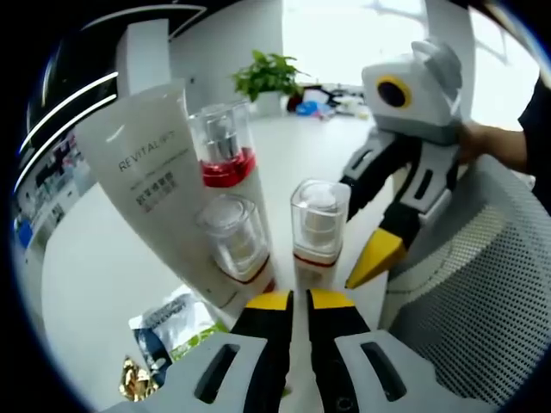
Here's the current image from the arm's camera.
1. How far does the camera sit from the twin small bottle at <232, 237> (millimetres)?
81 millimetres
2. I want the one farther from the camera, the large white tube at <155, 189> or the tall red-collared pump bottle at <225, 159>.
the tall red-collared pump bottle
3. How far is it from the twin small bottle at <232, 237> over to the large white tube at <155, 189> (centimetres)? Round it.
4 centimetres
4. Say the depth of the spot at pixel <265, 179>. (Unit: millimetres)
339 millimetres
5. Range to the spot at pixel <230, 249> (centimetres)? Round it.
8 centimetres
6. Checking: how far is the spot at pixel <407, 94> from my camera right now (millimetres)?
83 millimetres
